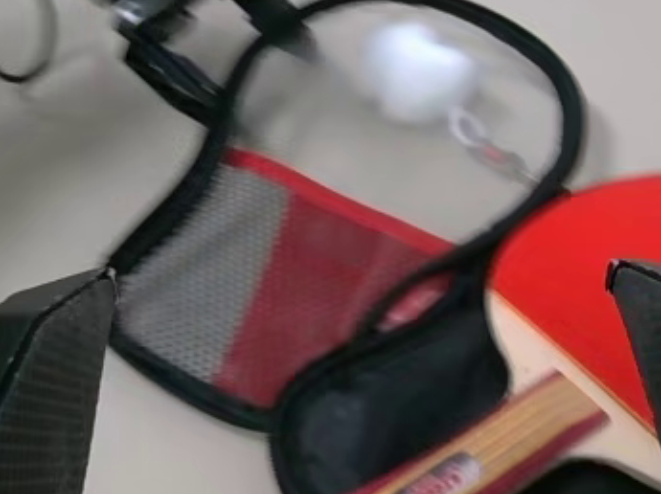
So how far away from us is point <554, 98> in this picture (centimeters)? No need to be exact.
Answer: 41
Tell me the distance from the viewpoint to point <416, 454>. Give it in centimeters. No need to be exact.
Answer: 27
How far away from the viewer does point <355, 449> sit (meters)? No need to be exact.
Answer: 0.27
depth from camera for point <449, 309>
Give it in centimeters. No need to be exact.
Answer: 31
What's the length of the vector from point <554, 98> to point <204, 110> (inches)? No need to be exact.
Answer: 7
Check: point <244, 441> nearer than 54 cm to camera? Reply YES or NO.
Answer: YES.
